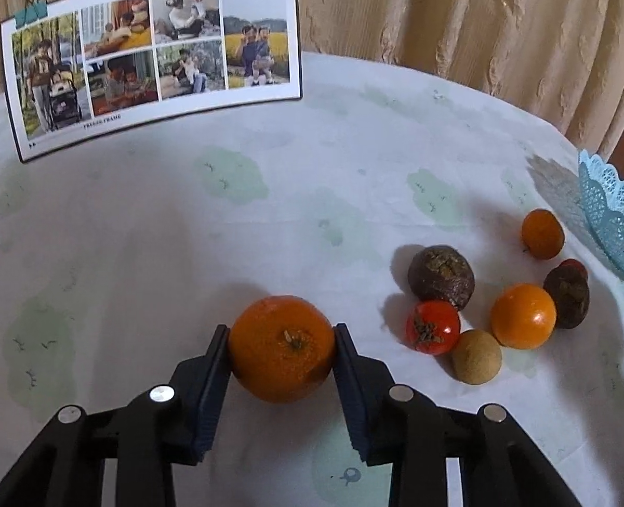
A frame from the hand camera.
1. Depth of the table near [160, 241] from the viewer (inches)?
6.5 in.
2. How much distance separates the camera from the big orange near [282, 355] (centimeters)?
9.6 cm.
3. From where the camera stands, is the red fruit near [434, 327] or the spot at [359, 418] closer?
The spot at [359, 418].
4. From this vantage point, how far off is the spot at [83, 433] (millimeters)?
52 mm.
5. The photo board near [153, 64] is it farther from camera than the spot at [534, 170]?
Nope.
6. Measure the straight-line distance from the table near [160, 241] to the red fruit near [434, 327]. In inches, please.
5.8 in.
